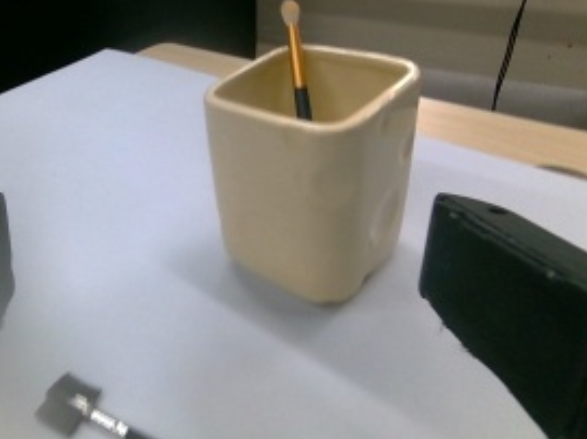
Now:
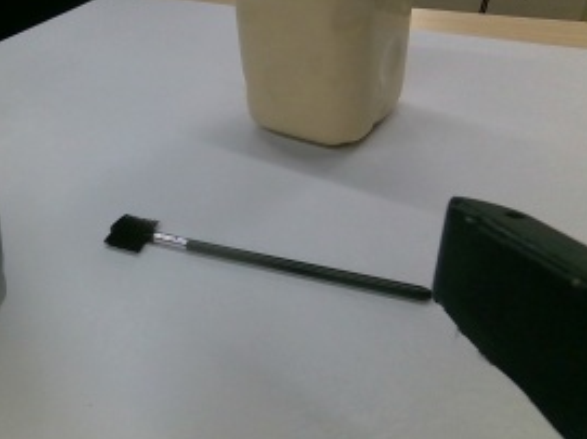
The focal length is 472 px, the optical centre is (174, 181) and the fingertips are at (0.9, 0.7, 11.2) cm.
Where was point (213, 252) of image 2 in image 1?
out of view
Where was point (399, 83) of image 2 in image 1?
[396, 230]
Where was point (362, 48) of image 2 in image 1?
[349, 212]
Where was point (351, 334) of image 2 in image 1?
out of view
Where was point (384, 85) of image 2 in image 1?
[376, 242]
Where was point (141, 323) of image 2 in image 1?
out of view
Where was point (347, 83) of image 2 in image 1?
[331, 247]
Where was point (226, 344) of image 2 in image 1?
out of view
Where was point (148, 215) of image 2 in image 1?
[93, 377]
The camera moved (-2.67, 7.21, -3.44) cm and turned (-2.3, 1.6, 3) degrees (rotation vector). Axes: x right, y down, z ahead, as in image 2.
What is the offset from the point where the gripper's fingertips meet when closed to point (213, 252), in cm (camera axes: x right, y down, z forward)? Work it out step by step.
Match in image 1: out of view, so can't triangulate
Depth ≈ 24.0 cm
Right of the camera = (x − centre x) × depth ÷ focal length = (213 − 174) × 24.0 ÷ 472 = 2.0 cm
Down from the camera = (y − centre y) × depth ÷ focal length = (252 − 181) × 24.0 ÷ 472 = 3.6 cm
From the fingertips = (right, down, depth) − fingertips = (2.0, 3.6, 24.0) − (0.9, 0.7, 11.2) = (1.1, 2.9, 12.8) cm
Between the fingers? no
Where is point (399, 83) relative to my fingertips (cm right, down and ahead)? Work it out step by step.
Match in image 1: (396, 230)
Lens distortion: small
Without the rotation = (396, 230) rotated by (2.3, -1.6, -3) degrees = (381, 199)
Disparity in y = 199 − 83 = 116 px
Pixels from centre = 199 − 181 = 18 px
Depth = (focal length × move down − pixels from centre × move ahead) ÷ disparity = (472 × 7.21 − 18 × (-3.44)) ÷ 116 = (3403.12 − (-61.92)) ÷ 116 = 3465.04 ÷ 116 = 29.9 cm
Right of the camera = (x − centre x) × depth ÷ focal length = (399 − 174) × 29.9 ÷ 472 = 14.3 cm
Down from the camera = (y − centre y) × depth ÷ focal length = (83 − 181) × 29.9 ÷ 472 = -6.2 cm
From the fingertips = (right, down, depth) − fingertips = (14.3, -6.2, 29.9) − (0.9, 0.7, 11.2) = (13.4, -6.9, 18.7) cm
Between the fingers? no
